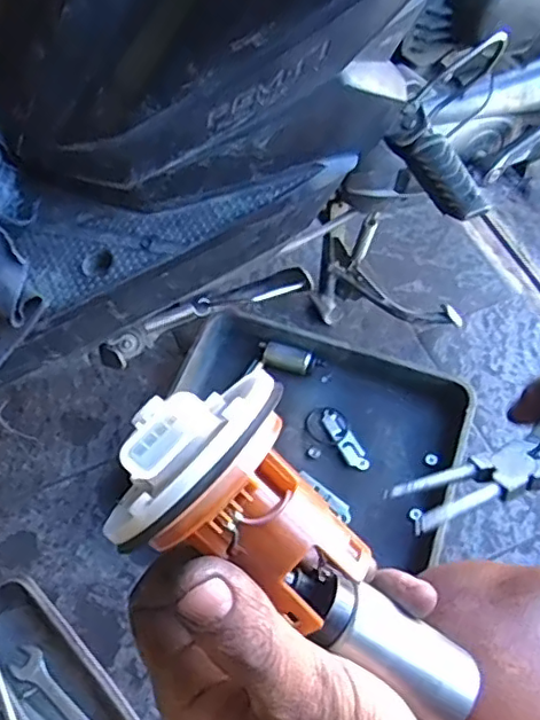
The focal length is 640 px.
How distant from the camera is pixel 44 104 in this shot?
1.664 ft

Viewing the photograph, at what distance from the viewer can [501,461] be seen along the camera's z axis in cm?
26.9

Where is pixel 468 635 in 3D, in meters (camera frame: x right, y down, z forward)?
(0.084, 0.118, 0.267)

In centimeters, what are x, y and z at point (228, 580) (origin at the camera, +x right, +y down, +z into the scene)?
(-1.2, 6.3, 17.8)

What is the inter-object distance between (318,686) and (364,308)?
727mm

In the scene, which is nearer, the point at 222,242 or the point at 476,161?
the point at 222,242

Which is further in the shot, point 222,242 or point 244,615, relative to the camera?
point 222,242

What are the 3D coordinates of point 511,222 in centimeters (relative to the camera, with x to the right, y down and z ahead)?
(37.0, -20.7, 100.4)

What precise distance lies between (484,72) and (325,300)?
35.8cm

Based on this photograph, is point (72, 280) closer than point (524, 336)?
Yes

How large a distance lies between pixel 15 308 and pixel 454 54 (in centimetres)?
43.1

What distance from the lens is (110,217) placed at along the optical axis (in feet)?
1.815

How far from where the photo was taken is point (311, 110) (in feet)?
1.617

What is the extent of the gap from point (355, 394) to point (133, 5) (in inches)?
20.36

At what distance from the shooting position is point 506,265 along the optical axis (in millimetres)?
941

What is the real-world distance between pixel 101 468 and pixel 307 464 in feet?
0.839

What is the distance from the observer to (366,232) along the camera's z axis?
0.769 meters

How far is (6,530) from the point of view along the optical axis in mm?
745

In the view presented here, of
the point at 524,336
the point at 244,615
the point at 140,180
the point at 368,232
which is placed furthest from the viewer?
the point at 524,336

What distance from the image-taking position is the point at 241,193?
527mm

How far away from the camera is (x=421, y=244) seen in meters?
0.941

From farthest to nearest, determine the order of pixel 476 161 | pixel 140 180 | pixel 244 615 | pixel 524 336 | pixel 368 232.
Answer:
1. pixel 524 336
2. pixel 368 232
3. pixel 476 161
4. pixel 140 180
5. pixel 244 615

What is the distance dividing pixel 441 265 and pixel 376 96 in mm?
469
